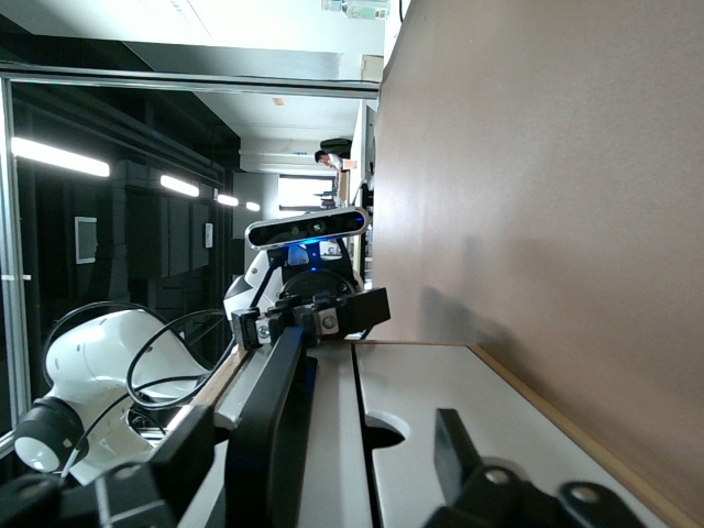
**Question:** does the handle seen at (x=274, y=407) exceed 30 cm in distance from the camera
Format: JSON
**Answer:** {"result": false}

**Question:** depth of point (x=594, y=253)
[cm] Format: JSON
**Answer:** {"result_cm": 21.5}

**Question:** Please tell me the depth of point (x=264, y=350) as seen from the camera. [cm] Format: JSON
**Answer:** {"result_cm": 32.7}

**Question:** i need the depth for point (x=439, y=111)
[cm] Format: JSON
**Answer:** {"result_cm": 54.9}

**Question:** Please report the distance between the lens and point (x=685, y=433). [cm] Format: JSON
**Answer:** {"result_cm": 15.6}

